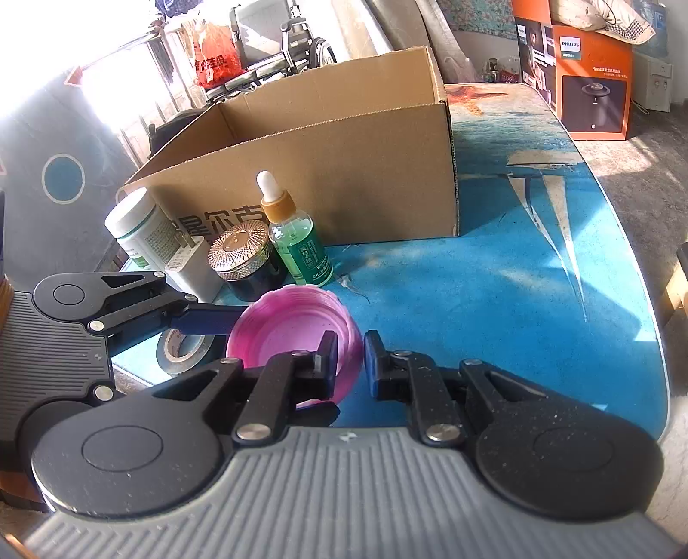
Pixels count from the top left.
How far does the spot at column 455, row 200 lie from the point of view of this shot?
A. 0.049 m B. 0.230 m C. 0.106 m D. 0.022 m

B

Estimate the camera's range to the spot at column 174, row 244.
A. 0.276 m B. 0.186 m C. 0.410 m

A

Quick sanity check: the spot at column 138, row 483 more than 0.02 m out from the camera?
A. Yes B. No

A

The spot at column 210, row 64 closer than 2.2 m to the lens?
A. Yes B. No

A

Camera-to-spot at column 523, row 446 range?
A. 0.076 m B. 0.047 m

B

How far into the scene is the spot at column 399, row 388, counting from the camera?
A. 0.143 m B. 0.061 m C. 0.094 m

C

